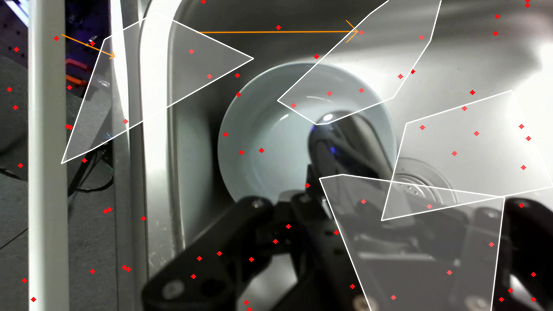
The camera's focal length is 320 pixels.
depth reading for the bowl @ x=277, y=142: 39.7 centimeters
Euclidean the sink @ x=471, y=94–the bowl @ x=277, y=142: 23.6 centimeters
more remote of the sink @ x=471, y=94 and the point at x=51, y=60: the sink @ x=471, y=94
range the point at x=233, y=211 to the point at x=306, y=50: 32.3 centimeters
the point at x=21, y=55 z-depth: 46.9 centimeters
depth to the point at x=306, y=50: 39.6 centimeters
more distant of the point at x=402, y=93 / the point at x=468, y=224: the point at x=402, y=93
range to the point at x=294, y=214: 11.6 centimeters
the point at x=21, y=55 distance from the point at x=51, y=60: 35.0 centimeters
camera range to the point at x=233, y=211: 11.6 centimeters
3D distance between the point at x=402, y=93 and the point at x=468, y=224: 30.1 centimeters
